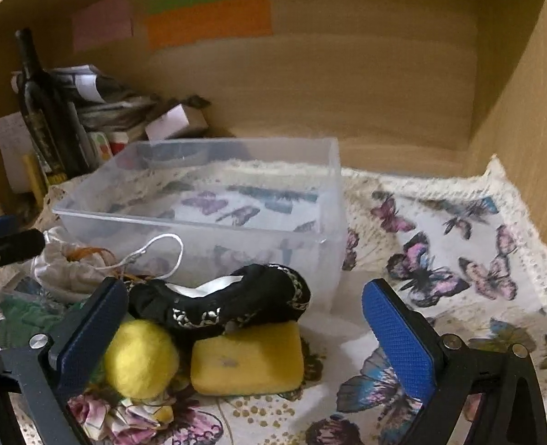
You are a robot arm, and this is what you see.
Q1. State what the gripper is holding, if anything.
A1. The gripper's jaws are open and don't appear to be holding anything.

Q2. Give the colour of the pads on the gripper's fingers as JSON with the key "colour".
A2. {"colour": "blue"}

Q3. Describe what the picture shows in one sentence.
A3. An open gripper with blue pads faces a clear plastic bin and a pile of small items on a butterfly-patterned cloth, with a dark bottle and wooden panels behind.

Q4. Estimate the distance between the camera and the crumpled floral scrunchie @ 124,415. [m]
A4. Approx. 0.11 m

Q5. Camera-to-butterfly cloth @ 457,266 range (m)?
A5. Approx. 0.21 m

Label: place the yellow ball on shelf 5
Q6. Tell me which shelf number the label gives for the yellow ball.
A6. Shelf 5

